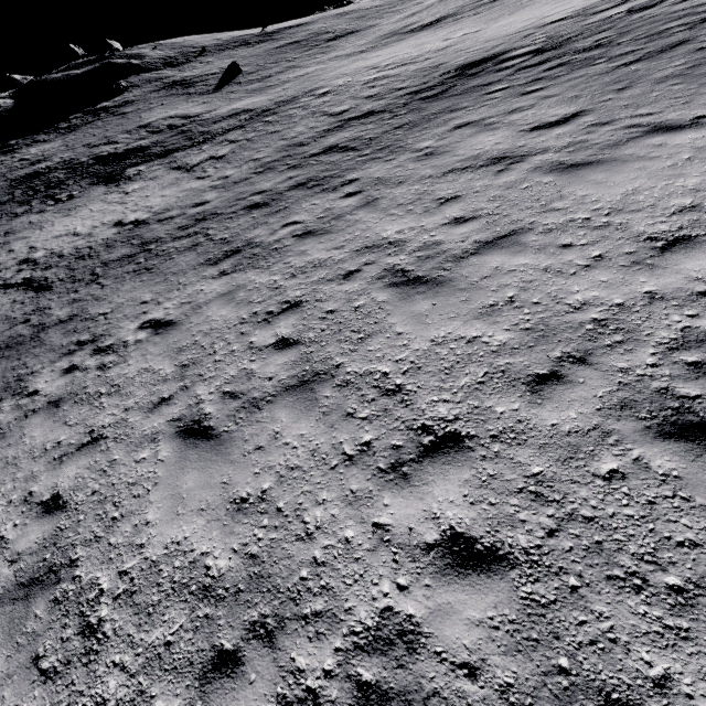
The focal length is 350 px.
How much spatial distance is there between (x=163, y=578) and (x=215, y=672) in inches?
46.8

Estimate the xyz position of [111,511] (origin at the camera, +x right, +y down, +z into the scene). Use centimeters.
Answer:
(-323, 212, 473)

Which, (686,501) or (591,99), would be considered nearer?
(686,501)

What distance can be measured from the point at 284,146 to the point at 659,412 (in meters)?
17.6

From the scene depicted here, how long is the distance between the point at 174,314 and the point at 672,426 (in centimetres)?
886

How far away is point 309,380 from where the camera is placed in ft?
17.0

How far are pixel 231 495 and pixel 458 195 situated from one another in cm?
714

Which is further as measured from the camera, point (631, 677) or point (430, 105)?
point (430, 105)

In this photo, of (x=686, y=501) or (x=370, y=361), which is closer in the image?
(x=686, y=501)

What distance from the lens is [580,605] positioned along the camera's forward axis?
2.56 m

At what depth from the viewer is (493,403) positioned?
12.8 feet

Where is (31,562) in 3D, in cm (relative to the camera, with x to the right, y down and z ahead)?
(-419, 272, 460)

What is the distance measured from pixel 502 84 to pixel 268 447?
14.3m

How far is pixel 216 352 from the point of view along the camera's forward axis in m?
6.56

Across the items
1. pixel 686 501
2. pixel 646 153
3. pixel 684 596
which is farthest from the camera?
pixel 646 153

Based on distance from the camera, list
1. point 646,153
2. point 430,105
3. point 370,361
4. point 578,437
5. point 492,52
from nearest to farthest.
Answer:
point 578,437
point 370,361
point 646,153
point 430,105
point 492,52

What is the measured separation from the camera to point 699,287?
4.02 m

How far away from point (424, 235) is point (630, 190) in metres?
3.33

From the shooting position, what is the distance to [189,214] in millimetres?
13734

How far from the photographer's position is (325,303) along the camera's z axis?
6434mm

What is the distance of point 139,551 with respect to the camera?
415 cm

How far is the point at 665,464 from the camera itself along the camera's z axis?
2967mm

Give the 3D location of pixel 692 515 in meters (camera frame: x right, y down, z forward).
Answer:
(2.58, 1.24, 2.69)
